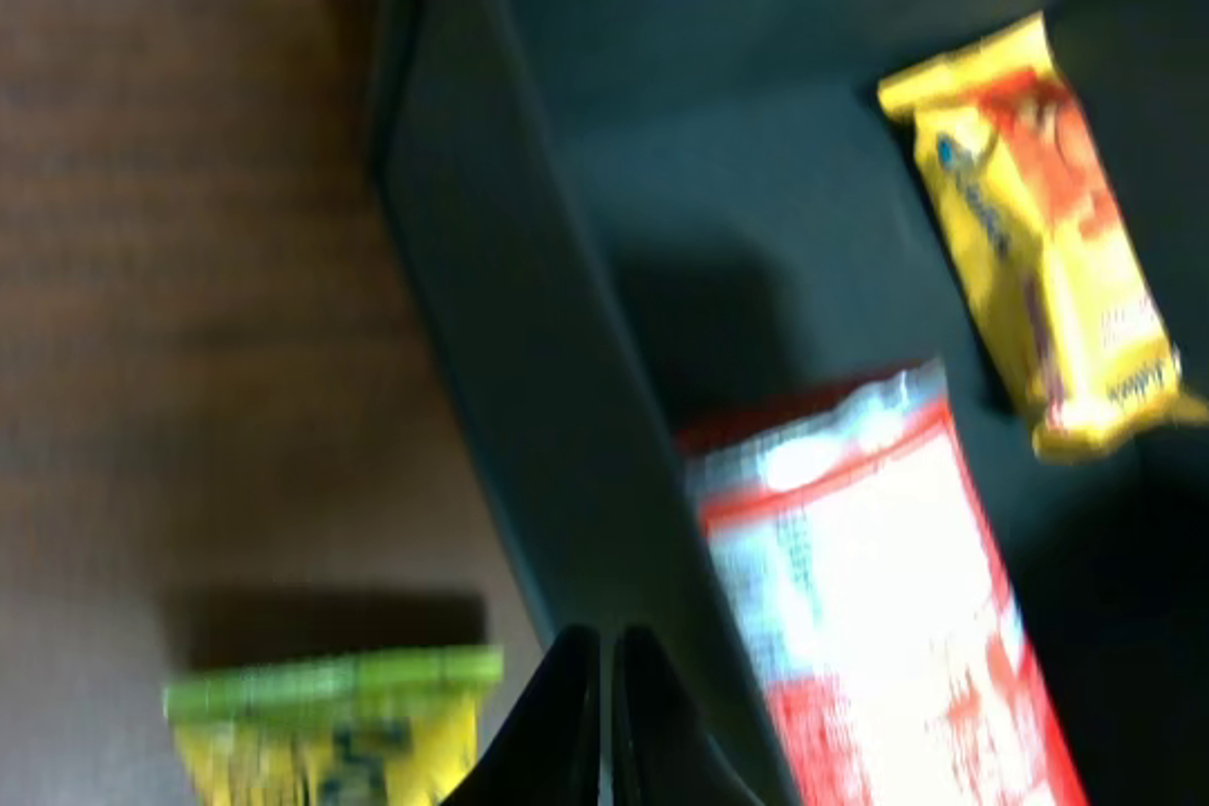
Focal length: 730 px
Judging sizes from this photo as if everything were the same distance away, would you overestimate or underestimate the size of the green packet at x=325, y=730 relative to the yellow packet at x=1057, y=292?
overestimate

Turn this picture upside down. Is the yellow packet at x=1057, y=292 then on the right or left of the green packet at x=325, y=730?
left

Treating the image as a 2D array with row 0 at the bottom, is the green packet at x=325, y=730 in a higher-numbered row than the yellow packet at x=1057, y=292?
no

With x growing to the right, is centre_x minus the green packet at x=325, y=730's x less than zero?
no

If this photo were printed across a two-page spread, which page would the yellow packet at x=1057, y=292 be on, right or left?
right

